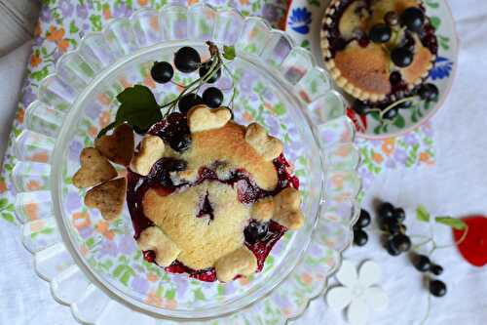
how wide the green currant leaf at (135, 108) is?
Answer:
I'd say 0.9 inches.
Estimate the heart-shaped pastry decoration at (93, 169)'s real width, not how big it looks in the image.
Answer:
Maybe 0.8 inches.
Find the depth of the green currant leaf at (135, 108).
Answer:
That's 17.4 inches.
